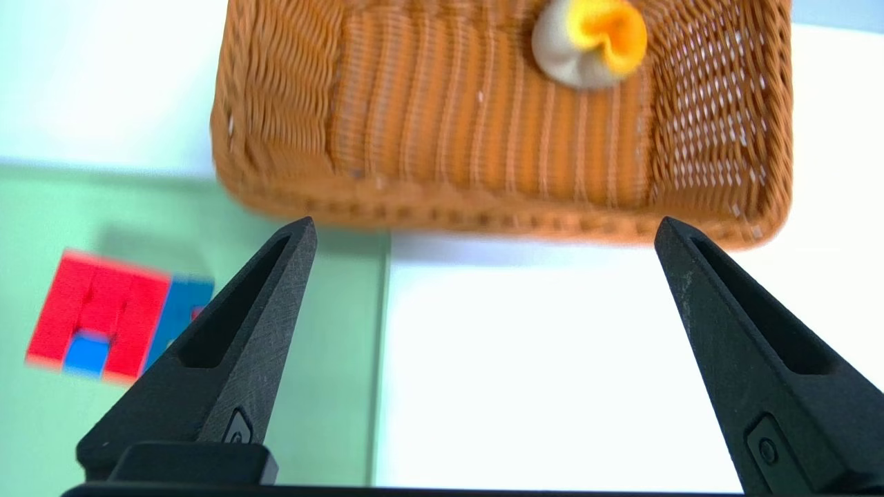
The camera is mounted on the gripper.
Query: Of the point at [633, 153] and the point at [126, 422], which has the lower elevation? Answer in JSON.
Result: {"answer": "point at [633, 153]"}
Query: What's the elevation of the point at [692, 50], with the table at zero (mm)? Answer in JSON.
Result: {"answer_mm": 49}
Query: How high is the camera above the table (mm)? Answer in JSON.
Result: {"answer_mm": 297}
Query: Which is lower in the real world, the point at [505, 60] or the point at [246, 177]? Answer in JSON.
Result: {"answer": "point at [505, 60]"}
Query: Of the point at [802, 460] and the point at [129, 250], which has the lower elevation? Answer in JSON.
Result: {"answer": "point at [129, 250]"}
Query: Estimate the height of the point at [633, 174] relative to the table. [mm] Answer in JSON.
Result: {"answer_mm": 16}
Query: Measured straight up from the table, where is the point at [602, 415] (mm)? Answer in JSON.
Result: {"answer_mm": 0}
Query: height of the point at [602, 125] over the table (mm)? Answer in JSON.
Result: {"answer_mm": 16}
